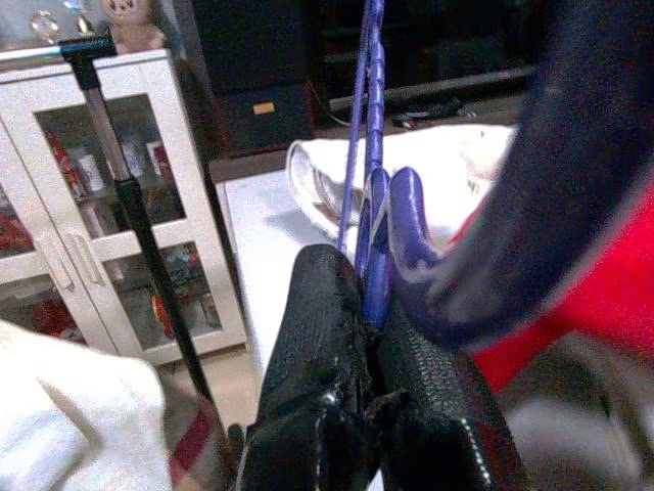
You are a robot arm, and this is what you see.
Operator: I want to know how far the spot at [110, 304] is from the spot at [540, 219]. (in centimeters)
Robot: Just about 120.4 cm.
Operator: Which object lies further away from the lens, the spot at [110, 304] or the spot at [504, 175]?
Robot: the spot at [110, 304]
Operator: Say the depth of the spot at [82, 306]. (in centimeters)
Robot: The spot at [82, 306] sits about 107.0 cm away.
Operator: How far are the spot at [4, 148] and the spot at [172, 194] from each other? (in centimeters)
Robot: The distance is about 35.0 cm.
